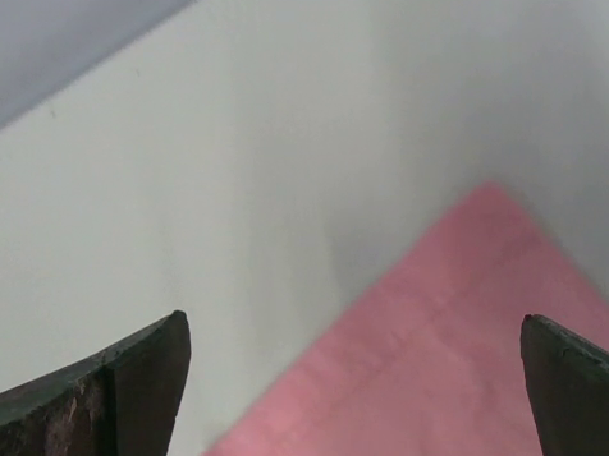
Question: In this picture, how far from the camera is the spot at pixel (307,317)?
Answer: Roughly 211 millimetres.

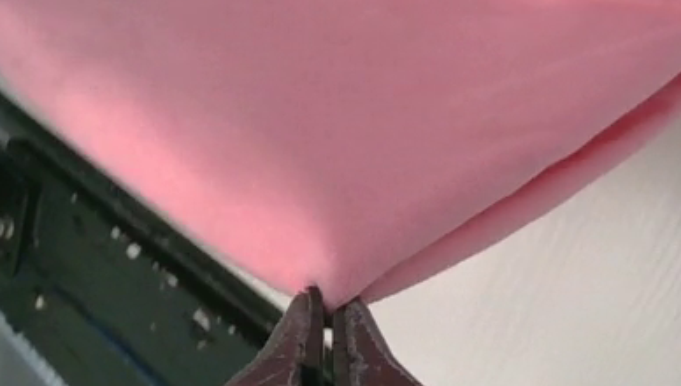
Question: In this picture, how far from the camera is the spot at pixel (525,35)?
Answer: Roughly 233 millimetres.

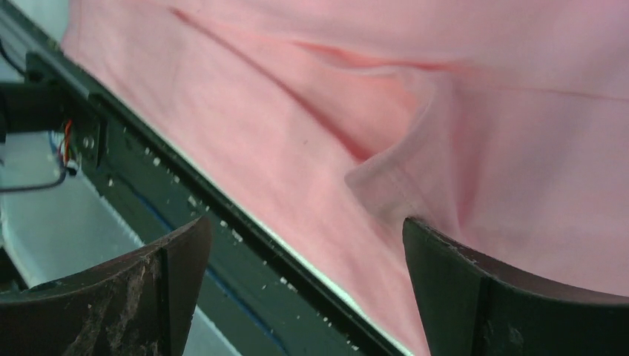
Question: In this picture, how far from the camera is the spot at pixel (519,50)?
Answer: Roughly 146 millimetres.

